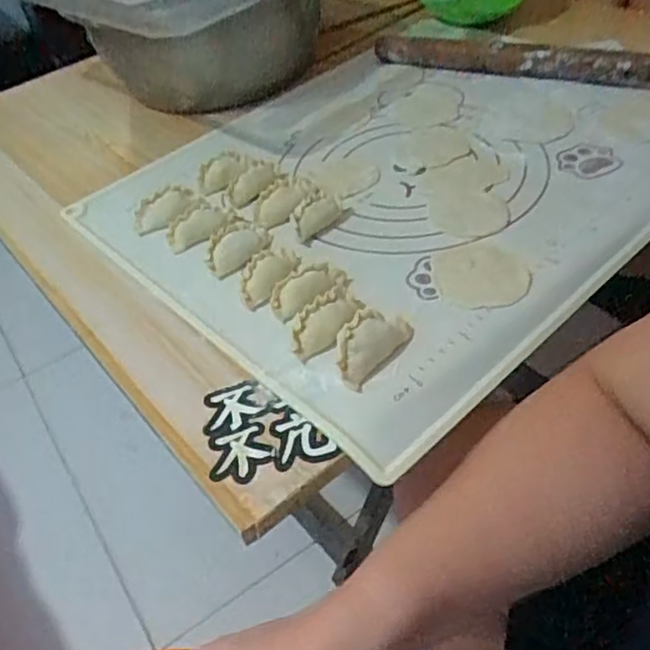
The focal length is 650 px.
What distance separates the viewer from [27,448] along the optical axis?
109.6 cm

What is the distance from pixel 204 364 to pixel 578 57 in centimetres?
47.1

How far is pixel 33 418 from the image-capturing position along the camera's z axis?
3.671 ft

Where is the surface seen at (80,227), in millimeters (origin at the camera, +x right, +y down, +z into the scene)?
(-209, -84, 560)

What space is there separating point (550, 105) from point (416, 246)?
23.7 cm

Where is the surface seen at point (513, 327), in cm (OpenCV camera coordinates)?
(12.2, 0.2, 42.2)

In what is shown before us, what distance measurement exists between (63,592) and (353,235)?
81.7 cm

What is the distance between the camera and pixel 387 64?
2.325ft

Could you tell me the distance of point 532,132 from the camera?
587 millimetres

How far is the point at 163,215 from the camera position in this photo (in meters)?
0.540

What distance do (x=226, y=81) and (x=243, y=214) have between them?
0.252 meters

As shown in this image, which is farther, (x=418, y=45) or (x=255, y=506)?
(x=418, y=45)

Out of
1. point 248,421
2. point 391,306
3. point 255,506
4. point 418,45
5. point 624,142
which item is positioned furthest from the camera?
point 418,45

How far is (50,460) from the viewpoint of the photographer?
3.601 ft

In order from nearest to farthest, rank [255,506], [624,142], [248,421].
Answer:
[255,506], [248,421], [624,142]

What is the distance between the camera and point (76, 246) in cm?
53.6

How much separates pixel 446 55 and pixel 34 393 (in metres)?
0.876

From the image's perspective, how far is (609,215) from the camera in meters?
0.487

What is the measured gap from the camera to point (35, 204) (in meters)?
0.618

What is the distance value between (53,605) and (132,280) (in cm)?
73.9

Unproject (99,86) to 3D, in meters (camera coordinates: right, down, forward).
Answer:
(-0.269, -0.285, 0.781)

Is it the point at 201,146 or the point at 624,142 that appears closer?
the point at 624,142
